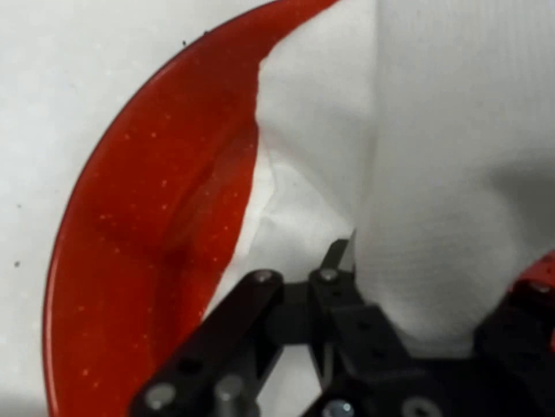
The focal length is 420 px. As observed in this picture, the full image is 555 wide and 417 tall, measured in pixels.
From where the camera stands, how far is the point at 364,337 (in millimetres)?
92

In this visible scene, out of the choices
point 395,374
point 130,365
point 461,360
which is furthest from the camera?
point 130,365

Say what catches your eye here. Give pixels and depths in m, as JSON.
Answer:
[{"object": "plate", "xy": [126, 231], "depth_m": 0.166}]

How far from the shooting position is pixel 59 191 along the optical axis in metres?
0.174

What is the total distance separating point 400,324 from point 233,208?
0.094 meters

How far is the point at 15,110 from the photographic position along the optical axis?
0.175 meters

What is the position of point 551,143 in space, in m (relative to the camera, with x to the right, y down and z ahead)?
(0.056, -0.013, 0.083)

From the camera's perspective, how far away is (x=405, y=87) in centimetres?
10.9

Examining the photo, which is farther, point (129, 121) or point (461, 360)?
point (129, 121)

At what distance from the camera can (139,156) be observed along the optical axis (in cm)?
16.7

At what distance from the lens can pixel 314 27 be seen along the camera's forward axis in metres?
0.134

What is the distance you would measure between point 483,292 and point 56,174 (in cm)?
16.0

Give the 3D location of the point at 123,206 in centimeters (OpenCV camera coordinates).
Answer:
(-5.8, -0.1, 16.5)

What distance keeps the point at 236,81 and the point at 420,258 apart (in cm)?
11.2

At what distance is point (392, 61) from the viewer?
0.365ft

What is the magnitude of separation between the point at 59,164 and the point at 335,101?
4.48 inches

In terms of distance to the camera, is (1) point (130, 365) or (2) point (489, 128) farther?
(1) point (130, 365)

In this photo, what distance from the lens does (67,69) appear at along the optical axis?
17.9 cm
